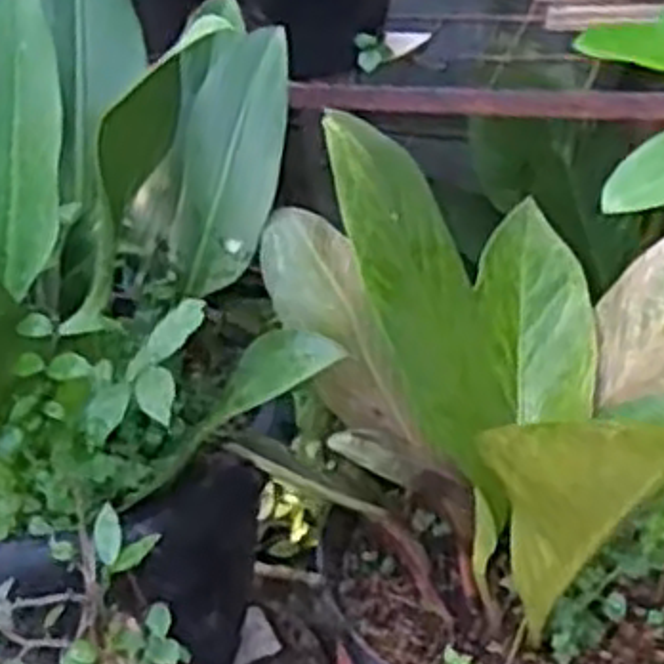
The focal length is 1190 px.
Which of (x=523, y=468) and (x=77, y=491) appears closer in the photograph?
(x=523, y=468)

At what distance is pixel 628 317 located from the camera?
87.0 centimetres

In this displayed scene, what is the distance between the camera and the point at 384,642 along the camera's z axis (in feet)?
2.83

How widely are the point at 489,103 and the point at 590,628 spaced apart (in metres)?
0.52

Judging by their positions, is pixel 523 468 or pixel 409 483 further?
pixel 409 483

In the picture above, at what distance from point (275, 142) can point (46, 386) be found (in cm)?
31.0

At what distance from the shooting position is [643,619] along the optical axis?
2.878ft

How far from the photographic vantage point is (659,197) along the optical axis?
1.514ft

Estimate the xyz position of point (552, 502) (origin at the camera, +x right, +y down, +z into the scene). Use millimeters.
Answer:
(125, 98, 707)

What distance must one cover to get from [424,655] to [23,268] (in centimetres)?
39.6

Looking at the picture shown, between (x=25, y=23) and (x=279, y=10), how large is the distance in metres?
0.42

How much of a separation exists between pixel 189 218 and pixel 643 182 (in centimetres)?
53.0

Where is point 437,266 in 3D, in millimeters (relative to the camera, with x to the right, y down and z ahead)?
(66, -42, 771)

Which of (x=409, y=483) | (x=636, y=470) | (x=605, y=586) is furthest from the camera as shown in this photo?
(x=605, y=586)

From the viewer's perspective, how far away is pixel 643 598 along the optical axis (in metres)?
0.88

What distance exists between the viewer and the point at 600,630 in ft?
2.82

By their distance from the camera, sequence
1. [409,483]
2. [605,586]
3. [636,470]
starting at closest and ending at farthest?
[636,470], [409,483], [605,586]

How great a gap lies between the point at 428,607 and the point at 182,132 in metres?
0.42

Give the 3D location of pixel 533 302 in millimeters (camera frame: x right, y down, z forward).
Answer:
(146, -22, 901)

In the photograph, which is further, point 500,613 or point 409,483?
point 500,613

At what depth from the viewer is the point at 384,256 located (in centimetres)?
68.9

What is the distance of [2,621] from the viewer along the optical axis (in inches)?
25.05

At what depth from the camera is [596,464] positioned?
25.46 inches
